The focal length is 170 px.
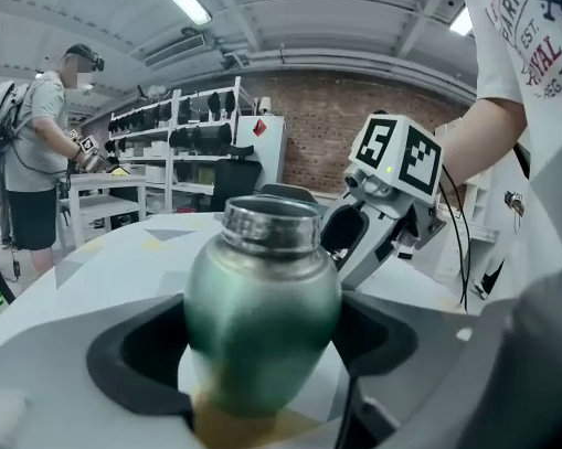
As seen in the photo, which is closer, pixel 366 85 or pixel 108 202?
pixel 108 202

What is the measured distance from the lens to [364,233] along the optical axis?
0.538 feet

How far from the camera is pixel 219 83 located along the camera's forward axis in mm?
2097

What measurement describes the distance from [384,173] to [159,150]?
8.819 feet

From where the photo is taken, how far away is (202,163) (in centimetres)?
208.7

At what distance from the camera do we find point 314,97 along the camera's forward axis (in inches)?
77.65

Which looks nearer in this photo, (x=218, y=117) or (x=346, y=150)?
(x=218, y=117)

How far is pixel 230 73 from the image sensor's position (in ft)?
6.523

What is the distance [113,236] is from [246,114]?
8.339ft

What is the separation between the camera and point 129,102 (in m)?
2.426

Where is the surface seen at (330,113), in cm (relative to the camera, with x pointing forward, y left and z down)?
(199.4, -72.5, -152.5)

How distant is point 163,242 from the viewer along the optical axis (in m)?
0.254

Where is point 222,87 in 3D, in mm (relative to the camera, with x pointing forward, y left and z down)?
(2114, 912, -2273)

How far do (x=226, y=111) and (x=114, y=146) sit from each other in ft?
8.420

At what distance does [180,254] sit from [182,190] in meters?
2.165

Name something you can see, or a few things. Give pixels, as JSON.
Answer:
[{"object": "cup", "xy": [262, 311]}]

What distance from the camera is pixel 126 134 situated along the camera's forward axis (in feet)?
6.496

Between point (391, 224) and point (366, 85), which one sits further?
point (366, 85)
